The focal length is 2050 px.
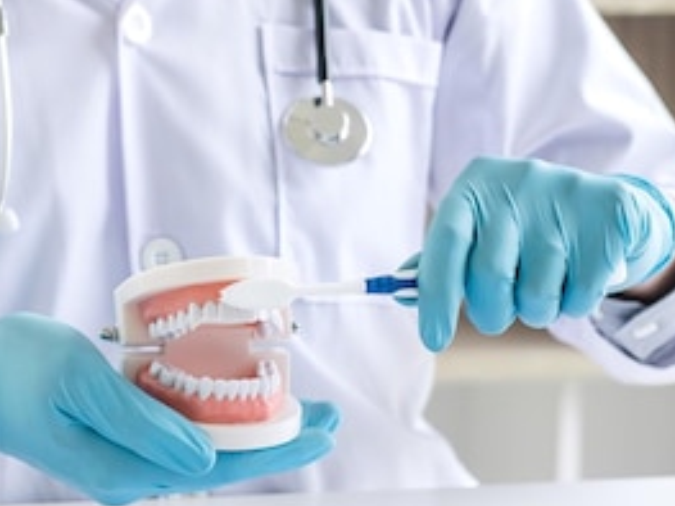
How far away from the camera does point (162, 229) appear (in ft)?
4.84

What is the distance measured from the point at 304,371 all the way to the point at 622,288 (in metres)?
0.24

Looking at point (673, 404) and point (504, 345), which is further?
point (673, 404)

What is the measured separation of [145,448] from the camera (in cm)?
109

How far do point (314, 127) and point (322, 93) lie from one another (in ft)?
0.09

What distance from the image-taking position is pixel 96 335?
4.74ft

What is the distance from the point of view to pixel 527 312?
3.95 ft

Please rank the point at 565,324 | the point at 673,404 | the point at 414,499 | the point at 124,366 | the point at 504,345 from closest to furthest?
the point at 124,366
the point at 414,499
the point at 565,324
the point at 504,345
the point at 673,404

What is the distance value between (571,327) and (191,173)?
320 millimetres

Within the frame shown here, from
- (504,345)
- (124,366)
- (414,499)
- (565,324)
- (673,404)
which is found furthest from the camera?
(673,404)

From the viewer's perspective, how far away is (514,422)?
2.74 metres

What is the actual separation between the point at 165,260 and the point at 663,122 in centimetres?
44

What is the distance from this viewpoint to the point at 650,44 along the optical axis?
2.57 meters

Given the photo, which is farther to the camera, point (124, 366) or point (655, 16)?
point (655, 16)

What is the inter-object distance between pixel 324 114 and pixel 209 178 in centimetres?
10

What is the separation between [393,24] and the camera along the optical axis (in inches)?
61.7

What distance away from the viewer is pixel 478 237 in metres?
1.19

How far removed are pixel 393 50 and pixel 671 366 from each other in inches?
12.5

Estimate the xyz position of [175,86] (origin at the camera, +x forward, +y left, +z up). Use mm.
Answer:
(1481, 117, 120)

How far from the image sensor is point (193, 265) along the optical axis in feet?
3.40

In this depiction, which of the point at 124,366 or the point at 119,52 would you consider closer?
the point at 124,366

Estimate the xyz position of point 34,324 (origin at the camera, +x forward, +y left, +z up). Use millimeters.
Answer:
(1137, 169, -40)

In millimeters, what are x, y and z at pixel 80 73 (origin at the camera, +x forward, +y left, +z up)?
(1453, 182, 128)
